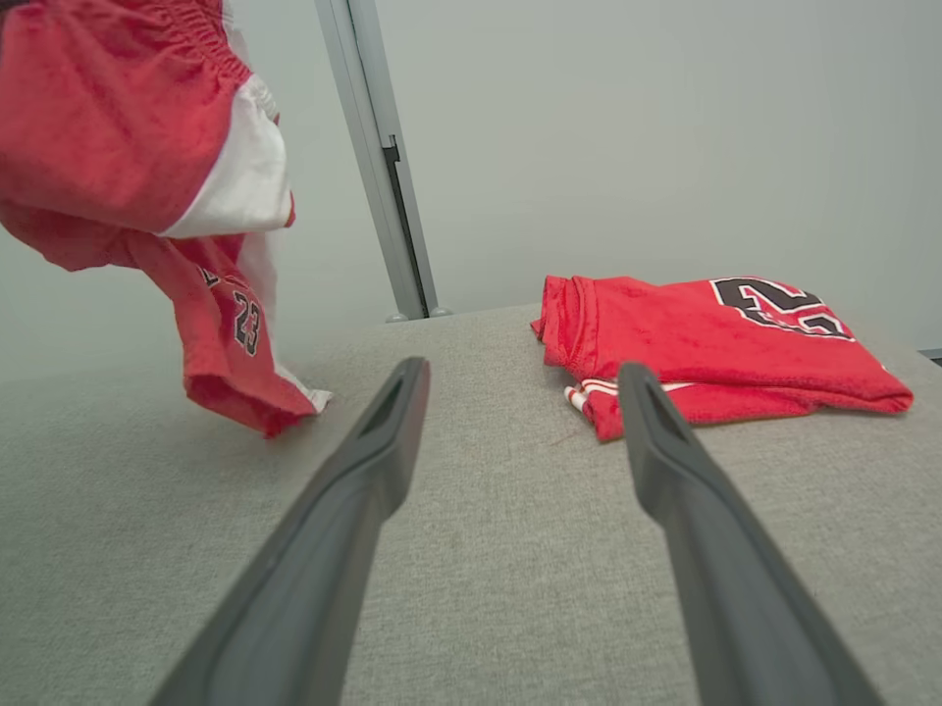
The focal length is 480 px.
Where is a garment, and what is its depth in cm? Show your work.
Position in the image: (752, 351)
Edges: (545, 358), (873, 358)
Size in pixels = 873 - 545 = 328 px
True size ≈ 20.5 cm
Depth = focal length * true size / size in pixels = 480 * 20.5 / 328 = 30.0 cm
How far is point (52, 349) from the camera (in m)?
0.750
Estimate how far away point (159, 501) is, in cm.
26.6
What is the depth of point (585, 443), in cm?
27.4
